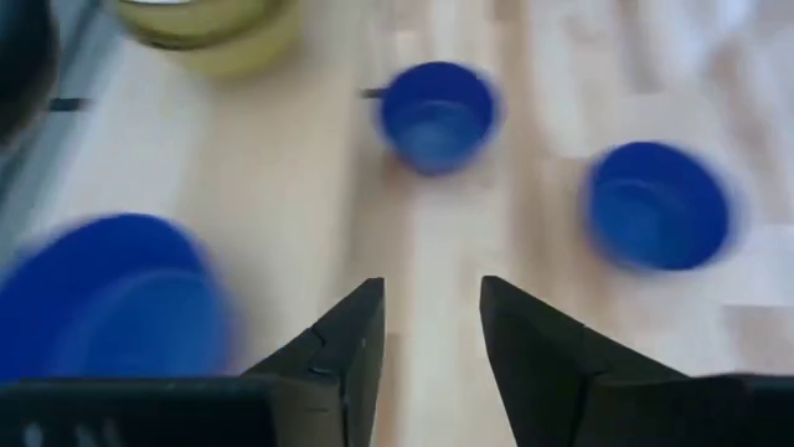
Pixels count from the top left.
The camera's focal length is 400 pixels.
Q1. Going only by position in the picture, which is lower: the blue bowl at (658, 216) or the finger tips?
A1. In the picture, the finger tips appear lower than the blue bowl at (658, 216).

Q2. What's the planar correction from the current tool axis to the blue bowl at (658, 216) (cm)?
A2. The gripper should go 22.2 cm right and 5.8 cm down.

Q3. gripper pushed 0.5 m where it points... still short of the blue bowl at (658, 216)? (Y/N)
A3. N

